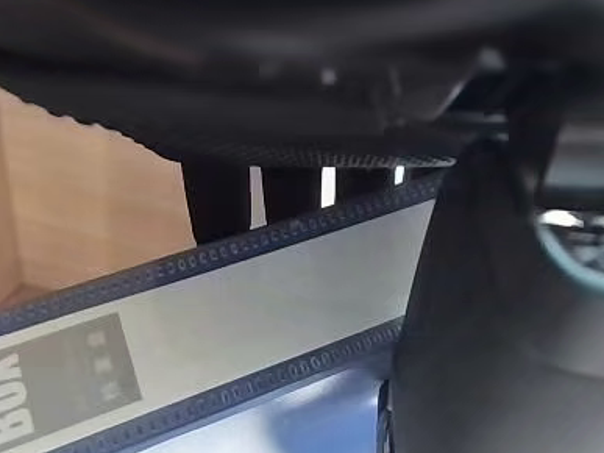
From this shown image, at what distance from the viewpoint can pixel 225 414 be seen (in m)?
0.08

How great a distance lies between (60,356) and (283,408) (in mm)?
43

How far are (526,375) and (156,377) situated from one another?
6.5 cm

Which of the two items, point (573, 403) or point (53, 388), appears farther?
point (53, 388)

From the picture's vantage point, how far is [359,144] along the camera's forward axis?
2.45 inches

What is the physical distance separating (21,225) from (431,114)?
781 millimetres

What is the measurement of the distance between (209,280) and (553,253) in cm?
6.8

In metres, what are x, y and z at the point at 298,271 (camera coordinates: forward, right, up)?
(0.095, -0.001, -0.009)

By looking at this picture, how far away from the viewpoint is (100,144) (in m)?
0.64

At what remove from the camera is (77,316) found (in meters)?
0.09

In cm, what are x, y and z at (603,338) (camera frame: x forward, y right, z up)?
(4.1, 2.8, -1.0)

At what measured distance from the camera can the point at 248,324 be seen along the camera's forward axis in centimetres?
9.1

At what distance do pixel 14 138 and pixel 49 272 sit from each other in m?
0.22

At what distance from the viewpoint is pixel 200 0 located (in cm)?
4.6

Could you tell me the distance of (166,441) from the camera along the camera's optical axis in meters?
0.08

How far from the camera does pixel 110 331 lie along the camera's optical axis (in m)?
0.09

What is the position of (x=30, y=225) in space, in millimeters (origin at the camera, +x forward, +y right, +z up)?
(709, -395, -2)

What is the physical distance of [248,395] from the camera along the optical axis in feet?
0.28

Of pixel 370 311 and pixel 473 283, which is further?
pixel 370 311

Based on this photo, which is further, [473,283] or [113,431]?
[113,431]

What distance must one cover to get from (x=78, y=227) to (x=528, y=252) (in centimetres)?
75.4
